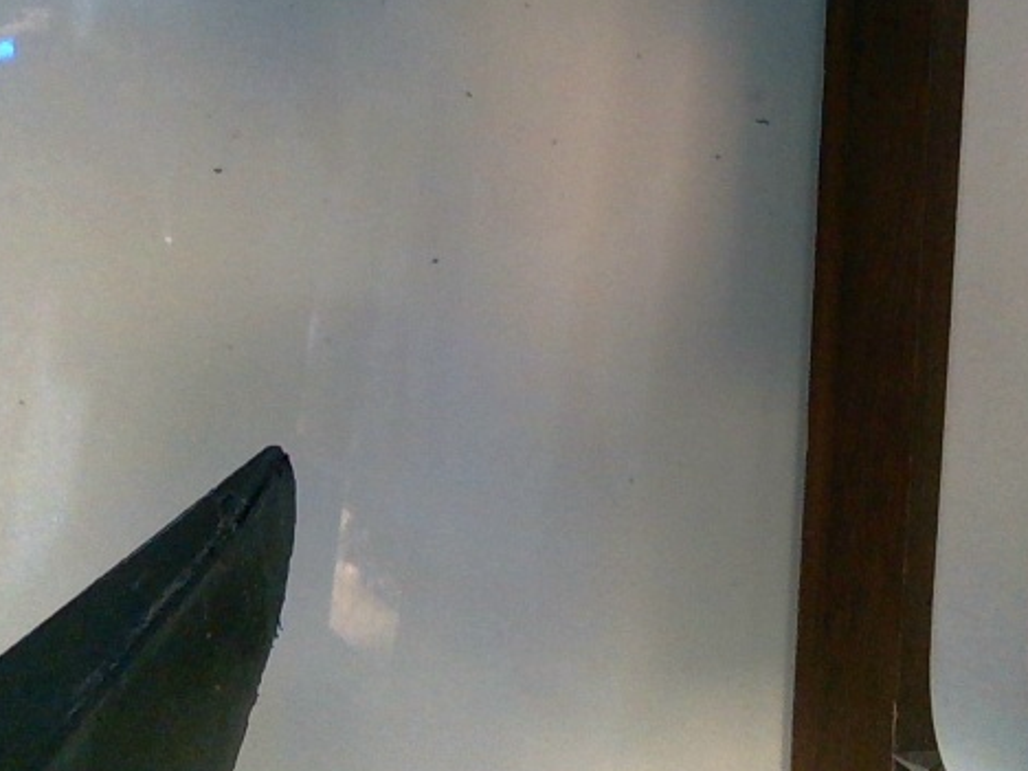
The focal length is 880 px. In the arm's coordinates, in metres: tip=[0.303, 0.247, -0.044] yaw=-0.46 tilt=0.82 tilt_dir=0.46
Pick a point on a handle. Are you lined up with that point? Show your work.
Handle: at (1018, 293)
Spot straight below the gripper: (306, 410)
Error right in the picture ≈ 0.019 m
Error up in the picture ≈ 0.020 m
Picture right, in the arm's axes = (cos(yaw), sin(yaw)) = (cos(-0.46), sin(-0.46)) = (0.896, -0.444)
Picture up, in the arm's axes = (-sin(yaw), cos(yaw)) = (0.444, 0.896)
Move = error right * picture right + error up * picture up = 0.019 * (0.896, -0.444) + 0.020 * (0.444, 0.896) = (0.026, 0.009) m
Target = tip + move = (0.303, 0.247) + (0.026, 0.009) = (0.329, 0.256) m
Length of the move = sqrt(0.026^2 + 0.009^2) = 0.028 m
Lined up (within 0.02 m)? 0.028 >= 0.02, so no
